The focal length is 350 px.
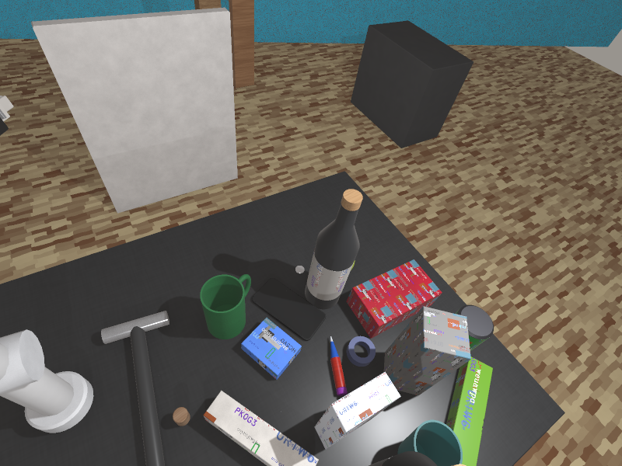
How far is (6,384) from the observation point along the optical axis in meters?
0.397

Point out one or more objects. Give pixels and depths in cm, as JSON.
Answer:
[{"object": "box", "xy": [256, 434], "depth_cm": 53.6}, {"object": "cup", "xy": [435, 443], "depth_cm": 55.5}, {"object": "cylinder", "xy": [181, 416], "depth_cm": 54.6}]

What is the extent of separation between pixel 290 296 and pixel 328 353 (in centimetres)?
14.0

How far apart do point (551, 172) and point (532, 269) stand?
3.079ft

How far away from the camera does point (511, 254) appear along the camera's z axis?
1792 mm

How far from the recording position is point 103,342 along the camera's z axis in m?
0.629

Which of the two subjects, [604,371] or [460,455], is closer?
[460,455]

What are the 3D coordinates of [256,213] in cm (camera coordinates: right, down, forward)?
(-13.8, -5.0, 86.9)

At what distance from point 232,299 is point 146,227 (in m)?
1.107

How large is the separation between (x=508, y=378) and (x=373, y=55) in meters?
2.042

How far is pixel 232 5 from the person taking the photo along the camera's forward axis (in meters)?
2.032

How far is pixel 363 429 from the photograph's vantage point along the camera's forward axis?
596 millimetres

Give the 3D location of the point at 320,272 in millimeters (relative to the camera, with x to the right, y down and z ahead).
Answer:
(18, 73, 630)

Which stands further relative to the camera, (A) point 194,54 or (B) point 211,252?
(A) point 194,54

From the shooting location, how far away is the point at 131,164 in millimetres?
1480

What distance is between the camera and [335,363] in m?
0.642

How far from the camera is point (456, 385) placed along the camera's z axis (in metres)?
0.659

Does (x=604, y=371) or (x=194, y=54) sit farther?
(x=604, y=371)
